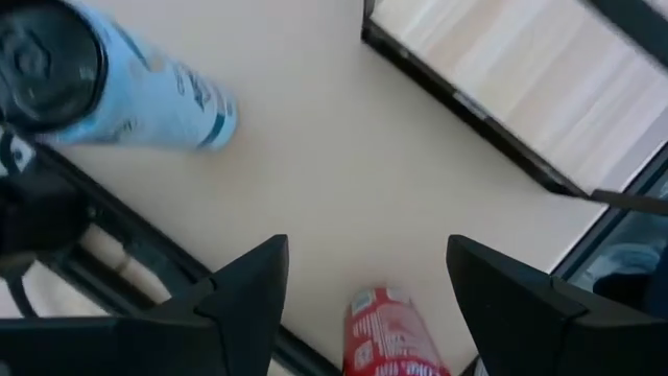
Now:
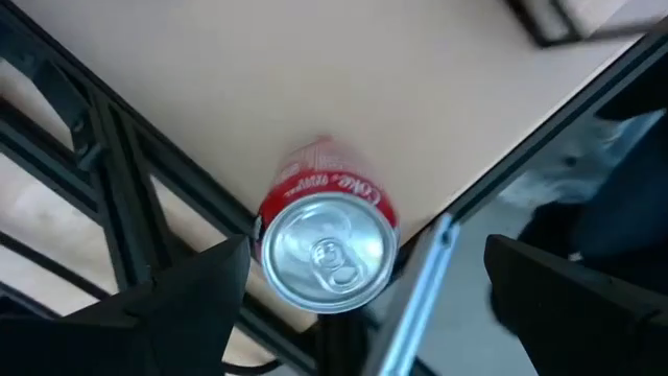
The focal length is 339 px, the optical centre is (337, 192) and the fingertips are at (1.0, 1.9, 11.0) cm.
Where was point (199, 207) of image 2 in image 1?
[285, 363]
